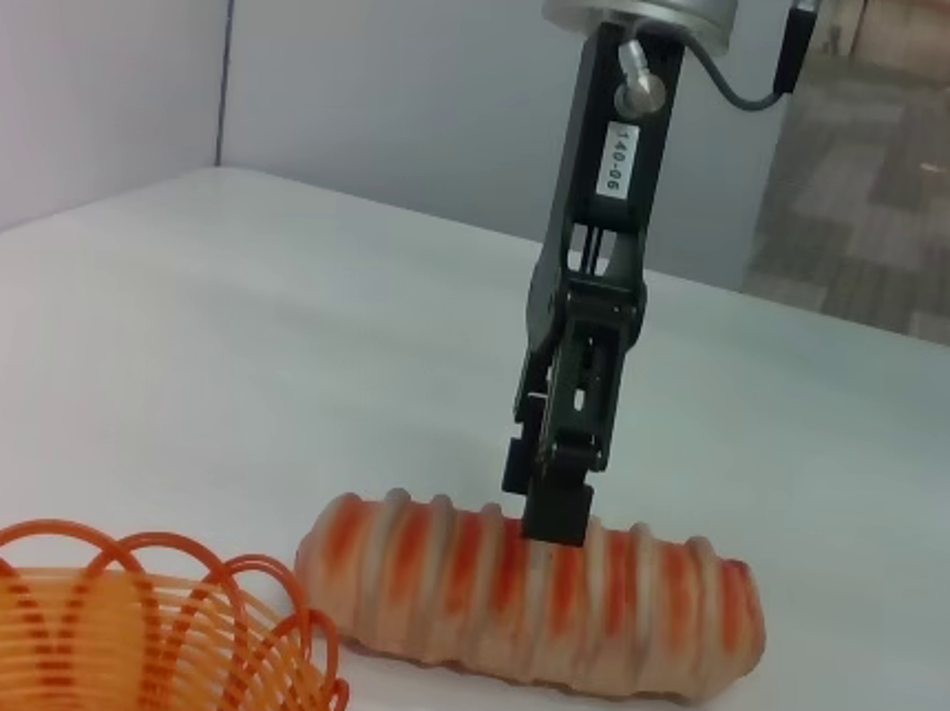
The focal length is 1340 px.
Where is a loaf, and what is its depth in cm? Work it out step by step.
Position in the image: (624, 614)
Edge pixels: (298, 563), (763, 632)
Size in pixels = √((763 - 298)² + (632 - 563)²) = 470 px
Physical size ≈ 15.1 cm
Depth = focal length · physical size / size in pixels = 1340 · 15.1 / 470 = 43.1 cm
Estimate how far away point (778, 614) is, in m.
0.51
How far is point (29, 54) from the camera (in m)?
0.67
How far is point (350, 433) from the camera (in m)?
0.57
